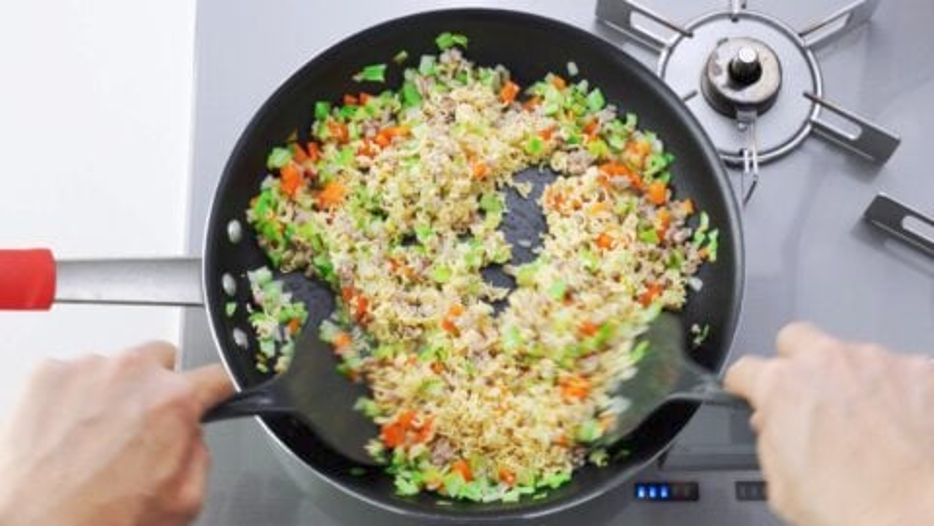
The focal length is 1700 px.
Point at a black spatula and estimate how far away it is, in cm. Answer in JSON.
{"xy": [308, 400], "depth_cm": 93.0}
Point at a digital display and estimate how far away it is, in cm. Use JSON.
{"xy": [666, 491], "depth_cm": 101.1}
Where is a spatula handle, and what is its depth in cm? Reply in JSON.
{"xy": [250, 404], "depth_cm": 90.2}
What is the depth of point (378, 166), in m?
1.033
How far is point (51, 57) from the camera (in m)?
1.128
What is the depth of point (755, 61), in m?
1.059
